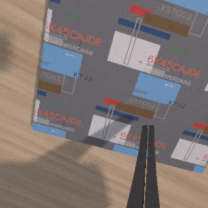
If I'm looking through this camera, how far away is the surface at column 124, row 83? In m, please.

0.158 meters

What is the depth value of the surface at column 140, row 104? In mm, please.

165 millimeters

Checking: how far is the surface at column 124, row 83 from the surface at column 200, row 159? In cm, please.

8.7 centimeters

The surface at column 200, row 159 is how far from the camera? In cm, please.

18.3 centimeters

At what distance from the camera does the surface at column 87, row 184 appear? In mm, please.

241 millimeters

